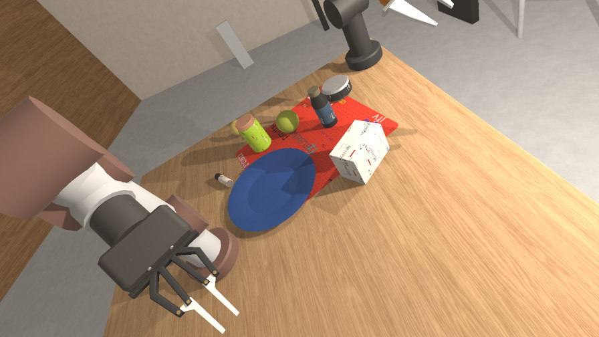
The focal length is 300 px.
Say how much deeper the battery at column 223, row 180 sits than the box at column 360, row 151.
24.7 cm.
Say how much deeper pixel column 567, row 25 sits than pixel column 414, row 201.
100.5 cm.
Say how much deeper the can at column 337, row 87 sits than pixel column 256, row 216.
13.0 cm.
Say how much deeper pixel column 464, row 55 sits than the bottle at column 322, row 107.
102.3 cm.
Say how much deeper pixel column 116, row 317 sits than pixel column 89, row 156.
36.3 cm.
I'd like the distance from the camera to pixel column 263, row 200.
72.5 cm.
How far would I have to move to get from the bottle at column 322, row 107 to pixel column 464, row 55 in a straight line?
147.3 cm.
